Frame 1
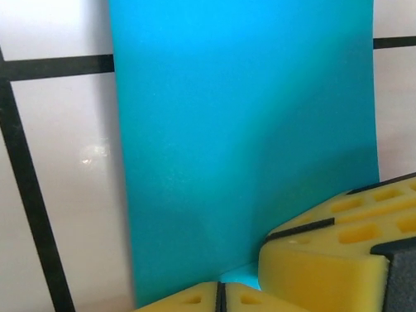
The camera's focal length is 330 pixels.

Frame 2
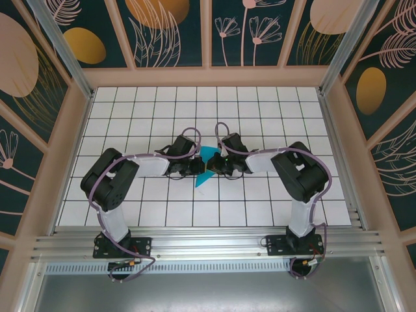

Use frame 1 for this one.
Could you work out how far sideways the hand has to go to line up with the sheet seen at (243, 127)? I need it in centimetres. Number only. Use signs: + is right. 0.6
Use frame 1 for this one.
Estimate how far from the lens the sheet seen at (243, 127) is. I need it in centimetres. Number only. 9.4
